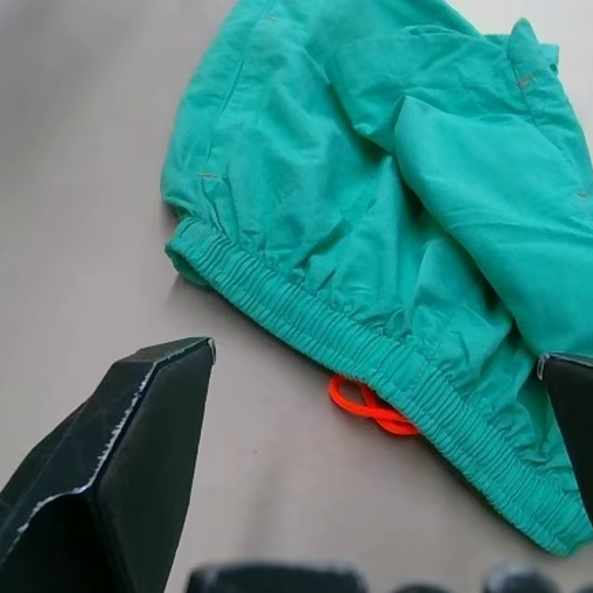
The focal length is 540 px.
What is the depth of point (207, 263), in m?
0.225
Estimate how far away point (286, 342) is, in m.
0.228
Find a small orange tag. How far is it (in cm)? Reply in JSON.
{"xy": [368, 405], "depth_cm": 22.5}
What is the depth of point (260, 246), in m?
0.241
